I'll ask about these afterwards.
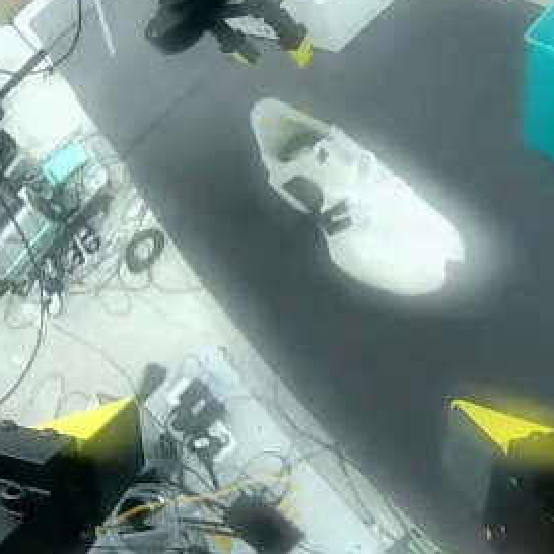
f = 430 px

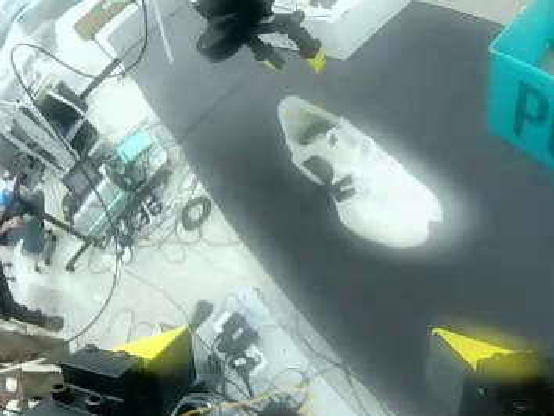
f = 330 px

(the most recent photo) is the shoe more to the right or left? right
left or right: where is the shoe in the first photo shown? right
